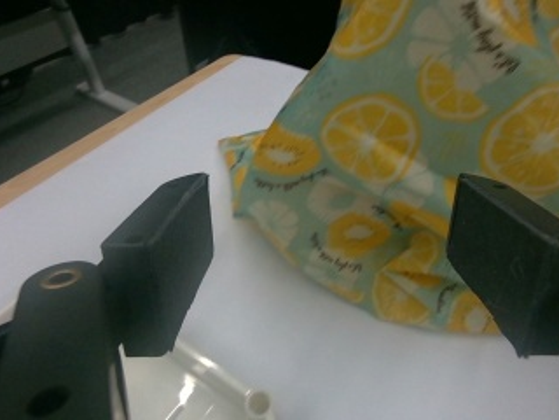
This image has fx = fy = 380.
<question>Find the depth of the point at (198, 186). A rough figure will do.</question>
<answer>10 cm</answer>
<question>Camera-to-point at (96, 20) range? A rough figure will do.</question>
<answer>216 cm</answer>
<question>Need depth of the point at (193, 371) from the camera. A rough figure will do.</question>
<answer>26 cm</answer>
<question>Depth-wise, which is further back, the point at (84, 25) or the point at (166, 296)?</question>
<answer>the point at (84, 25)</answer>
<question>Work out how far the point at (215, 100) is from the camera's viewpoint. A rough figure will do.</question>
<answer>52 cm</answer>
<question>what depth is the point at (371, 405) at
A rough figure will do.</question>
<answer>25 cm</answer>
